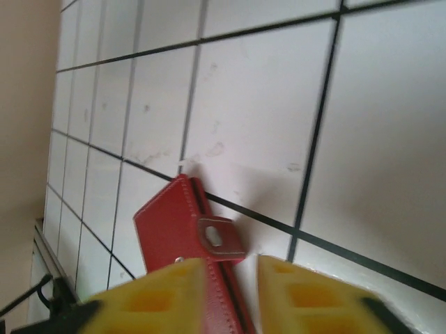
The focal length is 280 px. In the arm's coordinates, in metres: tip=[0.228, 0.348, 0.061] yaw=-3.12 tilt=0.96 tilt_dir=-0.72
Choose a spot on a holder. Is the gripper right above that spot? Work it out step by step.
Holder: at (171, 226)
Spot straight below the gripper: (307, 251)
Error right in the picture ~ -0.085 m
Error up in the picture ~ 0.009 m
Picture right, in the arm's axes = (cos(yaw), sin(yaw)) = (cos(-3.12), sin(-3.12)) = (-1.000, -0.022)
Picture up, in the arm's axes = (-sin(yaw), cos(yaw)) = (0.022, -1.000)
Move = error right * picture right + error up * picture up = -0.085 * (-1.000, -0.022) + 0.009 * (0.022, -1.000) = (0.085, -0.007) m
Goal = tip + move = (0.228, 0.348) + (0.085, -0.007) = (0.313, 0.341) m
Distance to move = sqrt(0.085**2 + (-0.007)**2) = 0.085 m
Lined up (within 0.02 m)? 0.085 >= 0.02, so no
